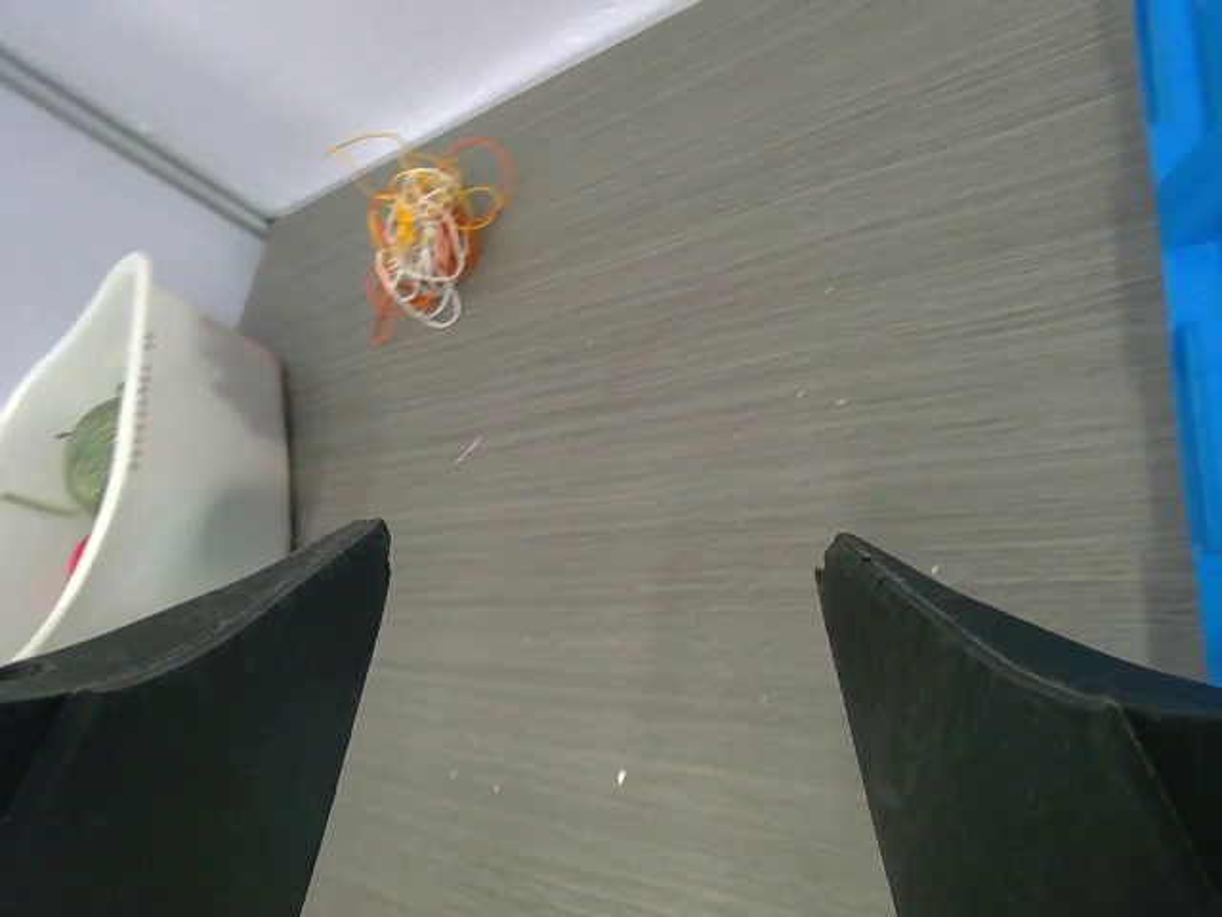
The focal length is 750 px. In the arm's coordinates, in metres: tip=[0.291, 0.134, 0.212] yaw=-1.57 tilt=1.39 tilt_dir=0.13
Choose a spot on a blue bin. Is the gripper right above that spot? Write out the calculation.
Blue bin: at (1177, 29)
Spot straight below the gripper: (909, 689)
Error right in the image: about 0.147 m
Error up in the image: about 0.202 m
Image right, in the arm's axes = (cos(yaw), sin(yaw)) = (cos(-1.57), sin(-1.57)) = (0.001, -1.000)
Image up, in the arm's axes = (-sin(yaw), cos(yaw)) = (1.000, 0.001)
Move = error right * image right + error up * image up = 0.147 * (0.001, -1.000) + 0.202 * (1.000, 0.001) = (0.202, -0.147) m
Target = tip + move = (0.291, 0.134) + (0.202, -0.147) = (0.493, -0.013) m
Distance to move = sqrt(0.202^2 + (-0.147)^2) = 0.250 m
Lined up (within 0.02 m)? 0.250 >= 0.02, so no
